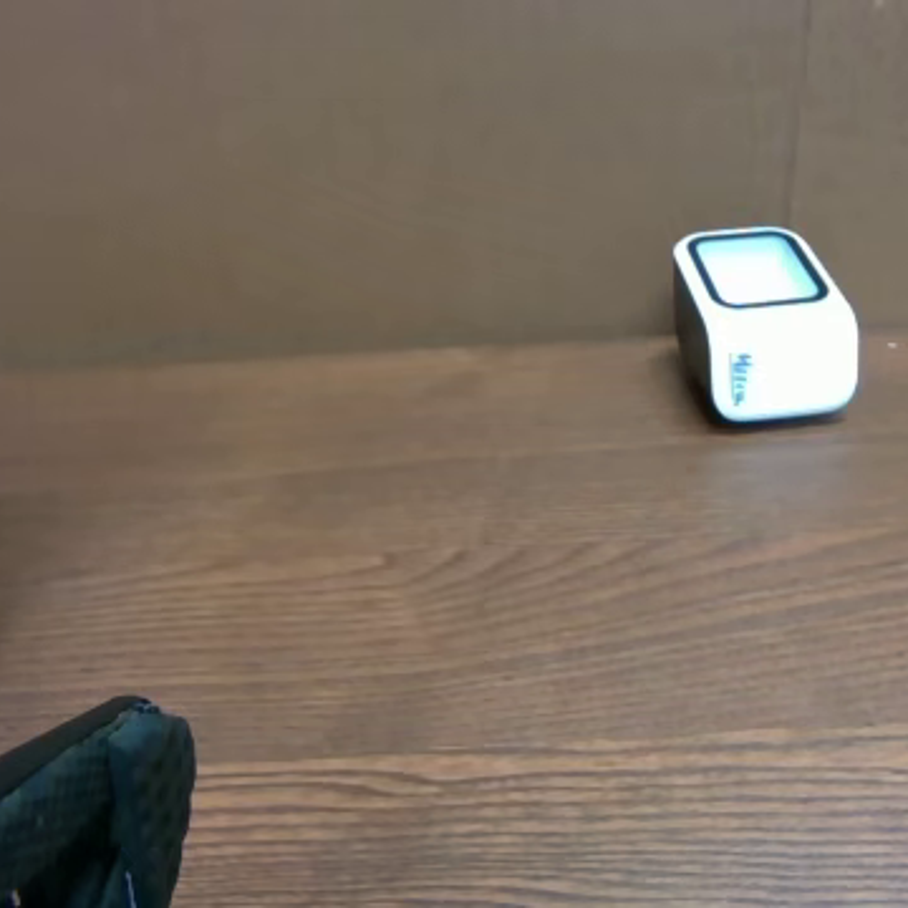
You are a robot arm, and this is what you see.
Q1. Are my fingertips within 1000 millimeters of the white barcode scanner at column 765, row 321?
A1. yes

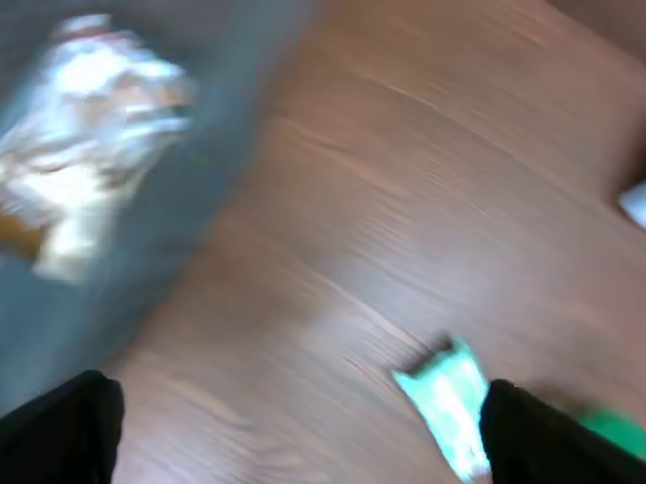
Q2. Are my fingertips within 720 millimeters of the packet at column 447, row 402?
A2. yes

